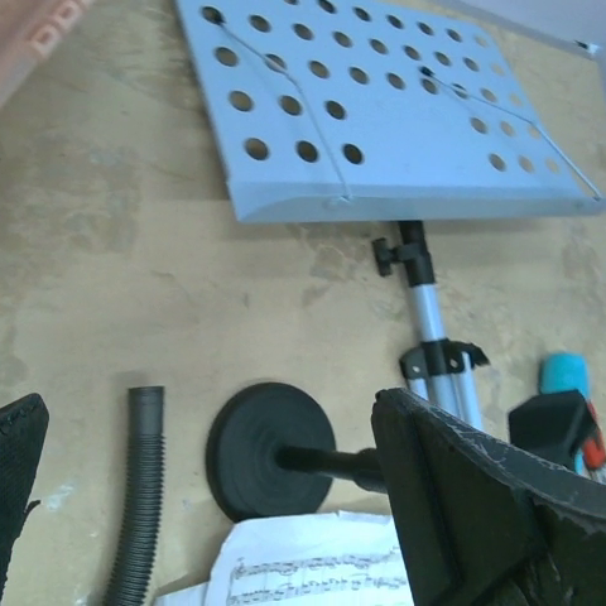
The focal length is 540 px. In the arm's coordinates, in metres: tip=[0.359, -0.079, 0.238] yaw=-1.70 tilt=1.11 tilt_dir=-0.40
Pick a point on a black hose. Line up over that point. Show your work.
Black hose: pixel (133, 564)
Going straight down, the gripper lands at: (59, 412)
Offset right in the image ≈ 0.046 m
Offset up in the image ≈ -0.092 m
Image right, in the arm's axes = (cos(yaw), sin(yaw)) = (cos(-1.70), sin(-1.70)) = (-0.129, -0.992)
Image up, in the arm's axes = (-sin(yaw), cos(yaw)) = (0.992, -0.129)
Move = offset right × image right + offset up × image up = 0.046 × (-0.129, -0.992) + (-0.092) × (0.992, -0.129) = (-0.097, -0.034) m
New position = tip + move = (0.359, -0.079) + (-0.097, -0.034) = (0.262, -0.113) m
Length of the move = √((-0.097)² + (-0.034)²) = 0.103 m
Lined up before moving (within 0.02 m)? 0.103 ≥ 0.02, so no
